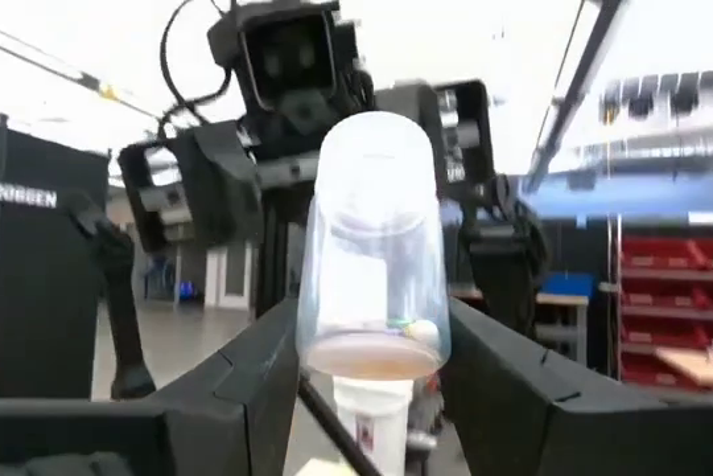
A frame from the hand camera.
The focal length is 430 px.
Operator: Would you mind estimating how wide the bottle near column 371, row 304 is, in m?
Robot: 0.030m
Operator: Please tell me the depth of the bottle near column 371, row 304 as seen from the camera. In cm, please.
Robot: 8.1cm
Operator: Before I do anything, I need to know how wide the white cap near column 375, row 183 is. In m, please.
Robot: 0.028m
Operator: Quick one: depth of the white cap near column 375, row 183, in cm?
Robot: 9.5cm
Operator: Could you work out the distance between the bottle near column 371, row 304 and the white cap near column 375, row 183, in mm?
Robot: 29mm
